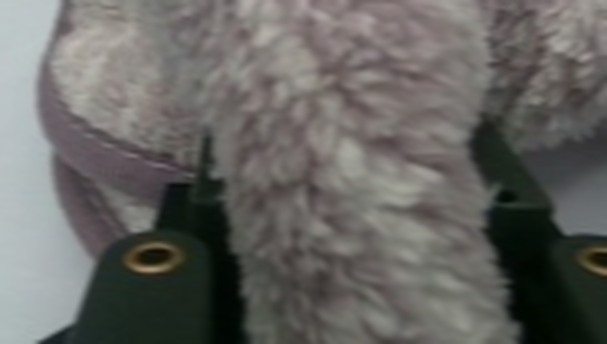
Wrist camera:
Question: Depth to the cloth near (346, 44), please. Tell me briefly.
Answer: That's 7.1 centimeters.

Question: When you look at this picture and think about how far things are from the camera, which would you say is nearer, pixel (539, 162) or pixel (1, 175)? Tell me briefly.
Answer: Closer: pixel (539, 162)

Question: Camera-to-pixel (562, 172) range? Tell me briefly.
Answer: Depth: 14.4 centimeters.

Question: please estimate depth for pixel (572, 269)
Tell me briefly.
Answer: It's 7.4 centimeters away.

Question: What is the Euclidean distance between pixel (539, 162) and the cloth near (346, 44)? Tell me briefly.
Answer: They're about 8.3 centimeters apart.

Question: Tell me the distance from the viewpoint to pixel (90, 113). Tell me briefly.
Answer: Somewhere near 12.8 centimeters.

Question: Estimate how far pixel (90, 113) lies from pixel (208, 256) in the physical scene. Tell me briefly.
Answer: Straight line: 6.3 centimeters.

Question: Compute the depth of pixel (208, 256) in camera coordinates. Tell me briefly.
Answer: Looks like 7.6 centimeters.

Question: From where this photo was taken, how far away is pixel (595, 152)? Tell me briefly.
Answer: It's about 14.5 centimeters away.

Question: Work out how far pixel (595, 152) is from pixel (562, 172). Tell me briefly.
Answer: Close to 0.8 centimeters.

